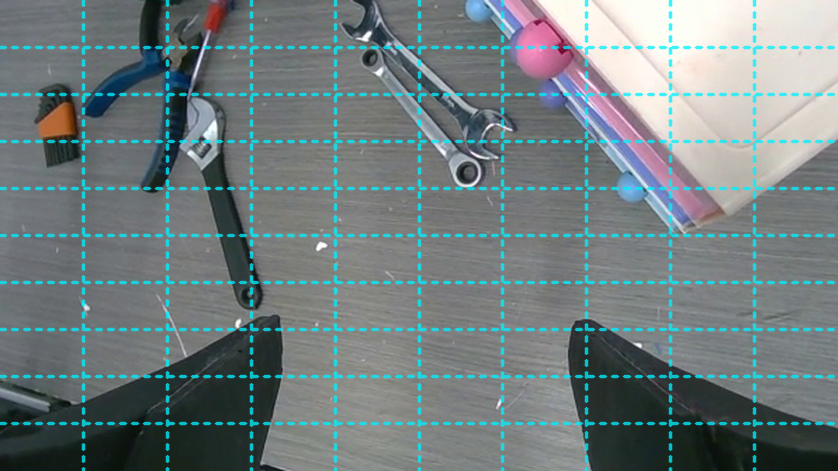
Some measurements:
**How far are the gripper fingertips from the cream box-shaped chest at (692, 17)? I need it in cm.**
10.1 cm.

